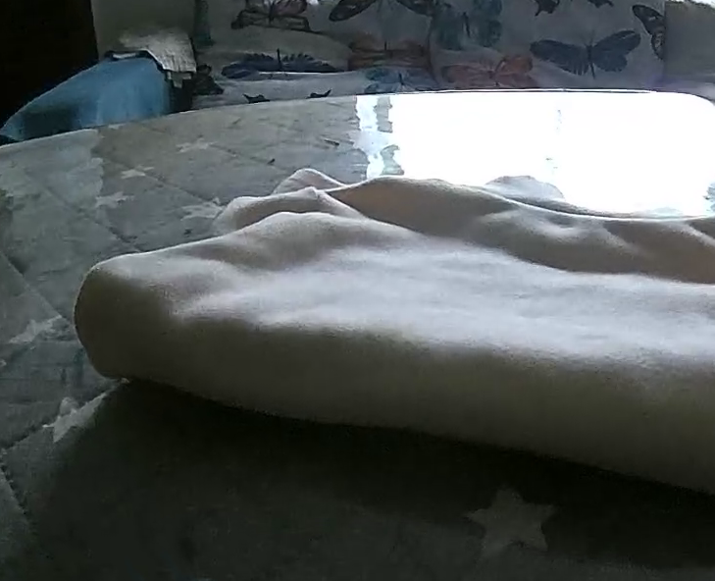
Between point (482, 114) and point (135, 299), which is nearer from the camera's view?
point (135, 299)

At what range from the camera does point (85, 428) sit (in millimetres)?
228

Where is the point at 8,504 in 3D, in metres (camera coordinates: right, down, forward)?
(-0.109, 0.060, 0.199)

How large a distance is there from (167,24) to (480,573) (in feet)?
6.981

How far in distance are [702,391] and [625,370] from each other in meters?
0.021

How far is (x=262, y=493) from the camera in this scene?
0.642ft

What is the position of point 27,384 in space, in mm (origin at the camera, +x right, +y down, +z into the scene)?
(-125, 30, 255)

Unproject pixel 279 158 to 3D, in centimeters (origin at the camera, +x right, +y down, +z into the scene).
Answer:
(-4.9, -8.1, 44.3)

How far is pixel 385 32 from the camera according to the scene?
171.5 centimetres

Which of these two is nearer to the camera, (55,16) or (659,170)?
(659,170)

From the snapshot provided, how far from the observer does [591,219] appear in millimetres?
276

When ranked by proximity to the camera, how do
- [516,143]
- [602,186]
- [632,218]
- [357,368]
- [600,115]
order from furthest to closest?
[600,115]
[516,143]
[602,186]
[632,218]
[357,368]

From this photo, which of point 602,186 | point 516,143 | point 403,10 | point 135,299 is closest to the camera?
point 135,299

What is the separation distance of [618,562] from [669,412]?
4.0cm

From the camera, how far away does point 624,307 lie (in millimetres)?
217

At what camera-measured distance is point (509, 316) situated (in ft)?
0.697

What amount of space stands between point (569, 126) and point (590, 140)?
32 mm

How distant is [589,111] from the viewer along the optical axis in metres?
0.502

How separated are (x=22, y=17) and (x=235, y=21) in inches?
39.48

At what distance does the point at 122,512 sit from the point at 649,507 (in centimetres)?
14.6

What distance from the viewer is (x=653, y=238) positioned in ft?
0.860

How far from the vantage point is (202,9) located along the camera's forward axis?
1822 mm

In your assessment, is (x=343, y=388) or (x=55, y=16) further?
(x=55, y=16)
